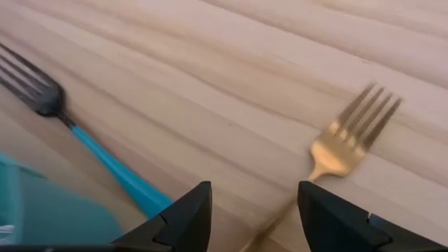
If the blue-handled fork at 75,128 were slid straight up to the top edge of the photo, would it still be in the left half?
Yes.
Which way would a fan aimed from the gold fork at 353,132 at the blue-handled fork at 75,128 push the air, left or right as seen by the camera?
Left.
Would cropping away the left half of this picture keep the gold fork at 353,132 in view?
Yes.
